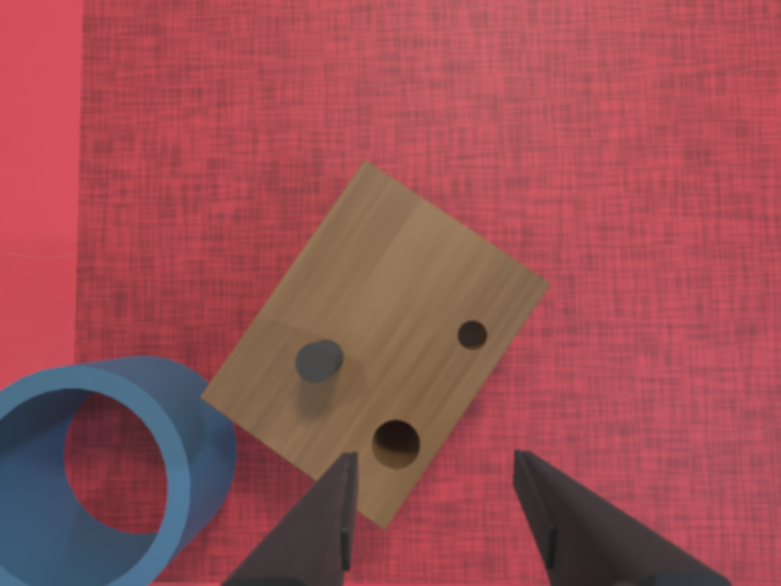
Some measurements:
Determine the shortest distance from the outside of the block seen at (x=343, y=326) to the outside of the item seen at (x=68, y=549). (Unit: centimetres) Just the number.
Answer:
1.6
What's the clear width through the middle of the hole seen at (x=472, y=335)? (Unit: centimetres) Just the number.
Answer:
1.1
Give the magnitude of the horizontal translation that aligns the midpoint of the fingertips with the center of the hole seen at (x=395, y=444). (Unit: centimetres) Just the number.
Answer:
1.4
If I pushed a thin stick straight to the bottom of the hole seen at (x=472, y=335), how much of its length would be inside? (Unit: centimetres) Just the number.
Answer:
1.5
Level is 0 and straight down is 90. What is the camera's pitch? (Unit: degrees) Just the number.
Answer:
86
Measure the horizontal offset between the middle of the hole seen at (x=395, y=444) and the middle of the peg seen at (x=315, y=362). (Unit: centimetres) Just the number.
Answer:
4.0
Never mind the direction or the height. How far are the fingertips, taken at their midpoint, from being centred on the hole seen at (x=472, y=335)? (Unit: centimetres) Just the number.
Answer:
3.5
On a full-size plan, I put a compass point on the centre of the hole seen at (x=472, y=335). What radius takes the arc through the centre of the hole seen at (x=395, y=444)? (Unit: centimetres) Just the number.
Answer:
4.8
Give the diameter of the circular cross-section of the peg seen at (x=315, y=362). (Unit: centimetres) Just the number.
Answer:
1.3
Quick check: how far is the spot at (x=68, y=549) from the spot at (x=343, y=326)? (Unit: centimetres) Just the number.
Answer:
15.7
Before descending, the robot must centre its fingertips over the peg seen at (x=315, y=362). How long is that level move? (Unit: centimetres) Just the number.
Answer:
4.3
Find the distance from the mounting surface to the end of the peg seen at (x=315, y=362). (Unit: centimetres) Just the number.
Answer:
2.0
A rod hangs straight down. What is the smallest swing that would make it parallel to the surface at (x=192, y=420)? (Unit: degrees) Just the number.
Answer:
0
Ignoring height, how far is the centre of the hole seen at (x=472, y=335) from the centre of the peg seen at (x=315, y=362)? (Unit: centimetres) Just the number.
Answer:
5.4
